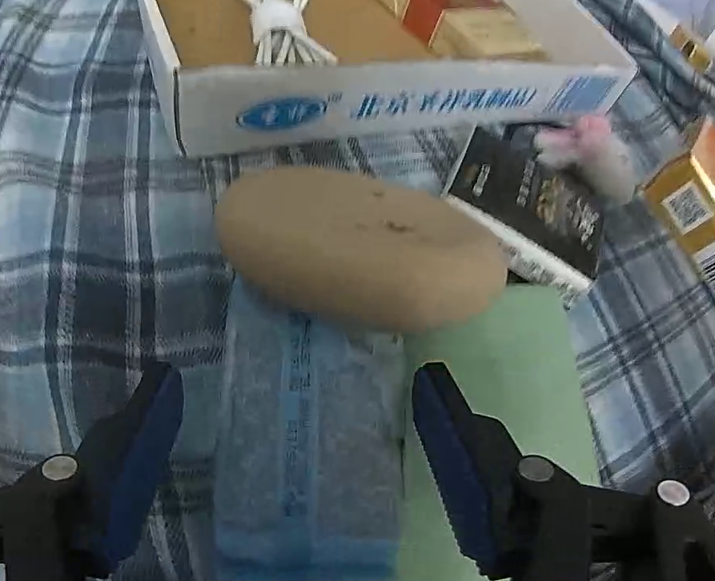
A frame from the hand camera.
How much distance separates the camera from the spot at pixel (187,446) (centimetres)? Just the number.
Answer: 12.2
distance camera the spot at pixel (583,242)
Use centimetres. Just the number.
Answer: 16.7
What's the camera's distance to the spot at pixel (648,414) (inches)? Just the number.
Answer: 6.6
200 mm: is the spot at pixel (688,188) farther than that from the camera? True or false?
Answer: false
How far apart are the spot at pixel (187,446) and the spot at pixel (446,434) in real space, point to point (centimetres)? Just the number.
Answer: 7.0
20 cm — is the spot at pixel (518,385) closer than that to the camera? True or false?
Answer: true
